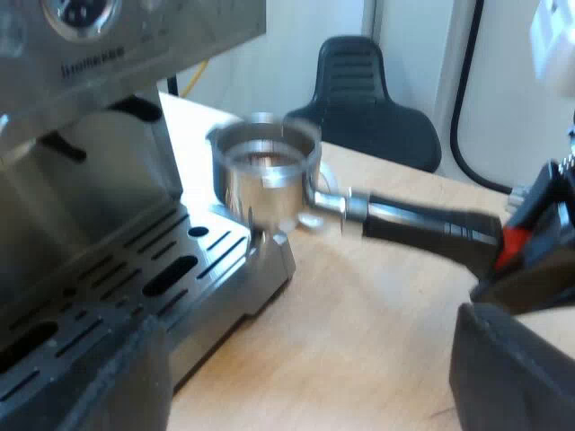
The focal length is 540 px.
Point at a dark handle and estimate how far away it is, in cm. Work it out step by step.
Location: (465, 237)
Edge pixels: (365, 220), (499, 249)
Apparent span = sqrt((499 - 365)**2 + (249 - 220)**2) = 137 px
Real span ~ 6.9 cm
Distance = focal length * real span / apparent span = 540 * 6.9 / 137 = 27.2 cm
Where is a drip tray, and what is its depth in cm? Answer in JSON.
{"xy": [182, 268], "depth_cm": 45.2}
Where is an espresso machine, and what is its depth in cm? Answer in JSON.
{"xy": [127, 282], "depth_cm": 42.6}
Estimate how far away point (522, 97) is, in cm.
129.4
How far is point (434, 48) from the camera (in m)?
1.365
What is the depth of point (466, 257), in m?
0.286
